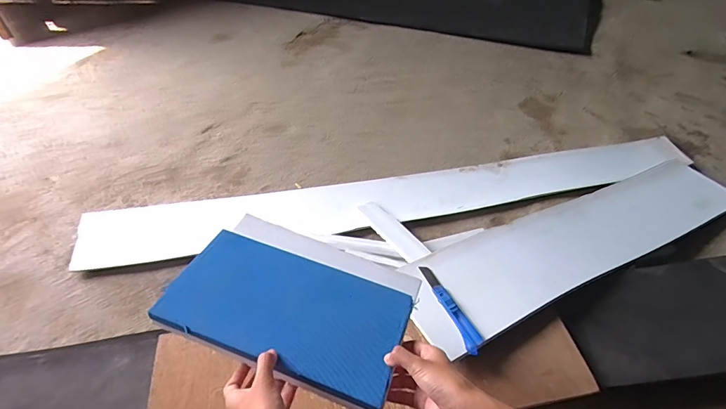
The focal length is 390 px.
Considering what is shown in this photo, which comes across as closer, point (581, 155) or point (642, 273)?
point (642, 273)

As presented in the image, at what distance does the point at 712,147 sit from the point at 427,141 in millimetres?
792

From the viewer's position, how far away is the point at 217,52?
60.12 inches

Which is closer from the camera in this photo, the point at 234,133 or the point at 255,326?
the point at 255,326

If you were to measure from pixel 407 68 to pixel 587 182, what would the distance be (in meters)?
0.748

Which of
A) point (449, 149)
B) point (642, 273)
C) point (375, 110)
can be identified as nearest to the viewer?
point (642, 273)

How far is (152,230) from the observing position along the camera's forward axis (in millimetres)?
934

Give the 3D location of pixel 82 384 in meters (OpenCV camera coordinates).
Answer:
(-0.465, 0.298, 0.653)

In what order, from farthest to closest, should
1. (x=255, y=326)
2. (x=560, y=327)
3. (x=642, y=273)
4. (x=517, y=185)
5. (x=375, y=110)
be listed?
(x=375, y=110) → (x=517, y=185) → (x=642, y=273) → (x=560, y=327) → (x=255, y=326)

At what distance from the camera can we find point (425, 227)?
92.9 centimetres

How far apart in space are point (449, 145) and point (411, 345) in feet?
2.437

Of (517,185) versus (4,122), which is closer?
(517,185)

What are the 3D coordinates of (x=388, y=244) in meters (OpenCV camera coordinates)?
(0.056, 0.086, 0.858)

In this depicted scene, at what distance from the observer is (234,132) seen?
3.862 ft

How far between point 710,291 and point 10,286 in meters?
1.408

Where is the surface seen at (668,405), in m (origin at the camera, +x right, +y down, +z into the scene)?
(0.500, 0.328, 0.644)

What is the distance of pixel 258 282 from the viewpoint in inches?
19.87

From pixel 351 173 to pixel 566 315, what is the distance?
598mm

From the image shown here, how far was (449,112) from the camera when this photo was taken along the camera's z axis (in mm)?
1166

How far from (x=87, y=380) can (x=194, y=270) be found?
36.3 centimetres

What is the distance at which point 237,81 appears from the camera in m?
1.361

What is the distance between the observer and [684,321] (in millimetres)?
702

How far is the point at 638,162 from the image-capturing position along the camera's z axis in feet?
3.348
